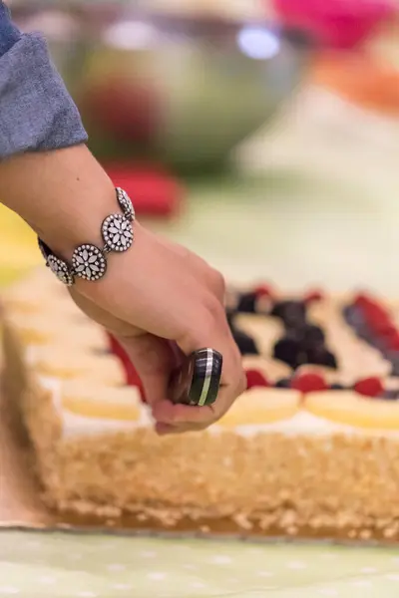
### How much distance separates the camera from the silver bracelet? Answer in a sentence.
Looking through the camera, the silver bracelet is about 76.2 cm away.

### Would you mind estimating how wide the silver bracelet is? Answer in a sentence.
The real-world width of the silver bracelet is close to 5.8 cm.

